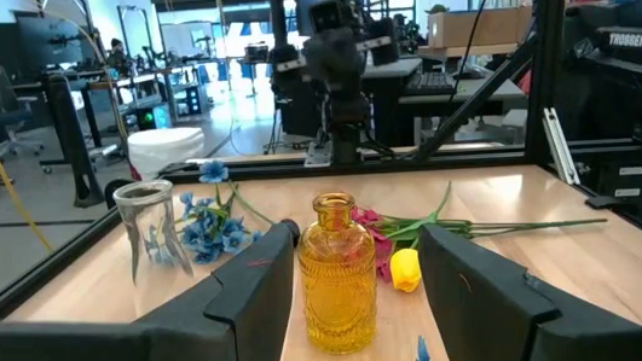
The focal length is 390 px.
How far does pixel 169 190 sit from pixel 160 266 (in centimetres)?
6.7

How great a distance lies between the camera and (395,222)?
48.9cm

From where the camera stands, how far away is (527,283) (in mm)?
71

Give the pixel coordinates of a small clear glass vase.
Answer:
(152, 227)

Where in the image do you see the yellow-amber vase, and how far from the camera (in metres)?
[339, 279], 0.309 metres

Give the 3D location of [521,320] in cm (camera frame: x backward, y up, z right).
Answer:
(-6.1, -2.2, 3.2)

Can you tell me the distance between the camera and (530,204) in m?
0.571

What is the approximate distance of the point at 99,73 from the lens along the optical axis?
376.4 centimetres

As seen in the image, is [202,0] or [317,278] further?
[202,0]

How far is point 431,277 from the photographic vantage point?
97 mm

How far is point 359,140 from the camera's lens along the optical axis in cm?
76.0

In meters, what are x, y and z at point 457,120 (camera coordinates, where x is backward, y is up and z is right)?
(-0.729, 0.113, 0.256)

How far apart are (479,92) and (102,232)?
2.210ft

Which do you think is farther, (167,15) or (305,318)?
(167,15)

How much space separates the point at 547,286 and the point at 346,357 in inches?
11.14

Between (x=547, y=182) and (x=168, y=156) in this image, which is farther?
(x=168, y=156)

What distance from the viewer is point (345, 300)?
0.315m

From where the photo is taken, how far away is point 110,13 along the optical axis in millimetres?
4480

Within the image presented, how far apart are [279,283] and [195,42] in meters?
5.179
